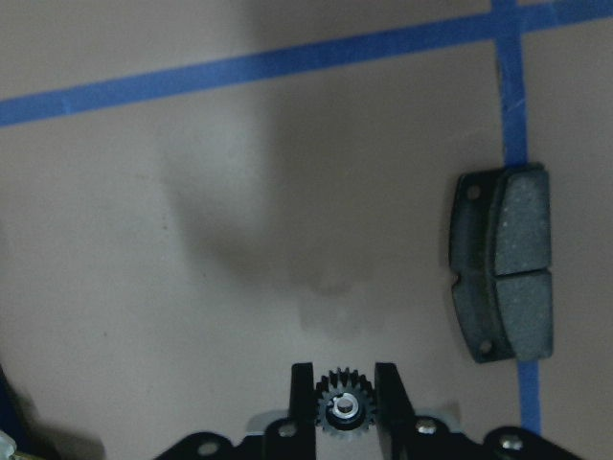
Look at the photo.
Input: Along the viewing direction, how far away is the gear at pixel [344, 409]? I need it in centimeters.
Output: 14.0 centimeters
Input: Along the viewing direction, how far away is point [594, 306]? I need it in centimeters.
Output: 20.5 centimeters
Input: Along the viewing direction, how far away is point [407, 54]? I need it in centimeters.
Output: 17.2 centimeters
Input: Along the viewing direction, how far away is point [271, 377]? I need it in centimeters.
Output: 20.7 centimeters
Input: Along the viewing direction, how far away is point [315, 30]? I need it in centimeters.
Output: 16.8 centimeters
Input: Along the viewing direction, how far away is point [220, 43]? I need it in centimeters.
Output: 16.8 centimeters
